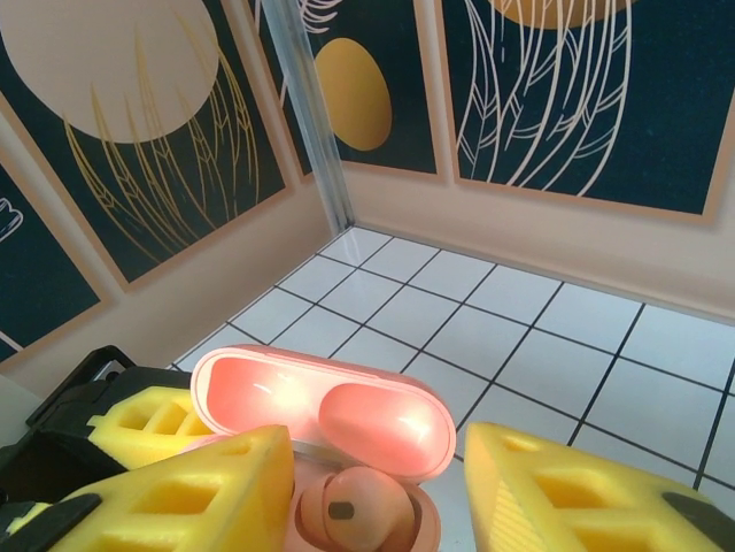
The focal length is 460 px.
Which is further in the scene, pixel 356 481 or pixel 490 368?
pixel 490 368

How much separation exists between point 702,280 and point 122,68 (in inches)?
29.94

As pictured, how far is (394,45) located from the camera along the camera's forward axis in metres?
0.62

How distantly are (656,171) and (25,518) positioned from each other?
58.5 cm

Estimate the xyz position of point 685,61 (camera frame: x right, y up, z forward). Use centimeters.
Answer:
(30.1, 20.7, 42.5)

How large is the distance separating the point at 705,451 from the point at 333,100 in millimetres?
687

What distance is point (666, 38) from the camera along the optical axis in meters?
0.42

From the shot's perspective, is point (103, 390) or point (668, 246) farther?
point (668, 246)

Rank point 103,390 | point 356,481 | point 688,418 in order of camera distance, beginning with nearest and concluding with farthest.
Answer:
point 356,481, point 103,390, point 688,418

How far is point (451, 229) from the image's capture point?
2.480 ft

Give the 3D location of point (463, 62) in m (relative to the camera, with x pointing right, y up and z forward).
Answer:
(0.122, 0.276, 0.572)

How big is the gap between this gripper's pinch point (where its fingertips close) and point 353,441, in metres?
0.006

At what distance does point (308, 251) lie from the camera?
0.88 metres

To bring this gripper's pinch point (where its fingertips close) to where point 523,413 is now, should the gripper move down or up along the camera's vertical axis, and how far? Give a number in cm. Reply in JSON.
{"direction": "down", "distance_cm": 10.4}

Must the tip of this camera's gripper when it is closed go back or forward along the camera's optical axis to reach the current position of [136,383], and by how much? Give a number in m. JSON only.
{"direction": "forward", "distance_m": 0.042}

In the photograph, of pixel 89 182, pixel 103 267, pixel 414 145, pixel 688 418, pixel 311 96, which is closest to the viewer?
pixel 688 418

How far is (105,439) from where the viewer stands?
0.392 feet

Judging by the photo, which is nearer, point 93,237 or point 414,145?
point 93,237

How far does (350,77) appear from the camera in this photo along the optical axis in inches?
28.03

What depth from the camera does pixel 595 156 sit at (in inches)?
20.90

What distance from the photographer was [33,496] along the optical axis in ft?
0.40

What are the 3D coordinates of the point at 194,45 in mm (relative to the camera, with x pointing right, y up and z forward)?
(-243, 331, 634)

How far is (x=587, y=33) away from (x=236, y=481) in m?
0.55

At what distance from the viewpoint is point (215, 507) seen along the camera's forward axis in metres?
0.06

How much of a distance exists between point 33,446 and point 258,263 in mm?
699

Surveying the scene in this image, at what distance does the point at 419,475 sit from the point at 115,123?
649mm

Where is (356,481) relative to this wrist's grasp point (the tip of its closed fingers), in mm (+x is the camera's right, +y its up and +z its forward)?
(-4, -4, -7)
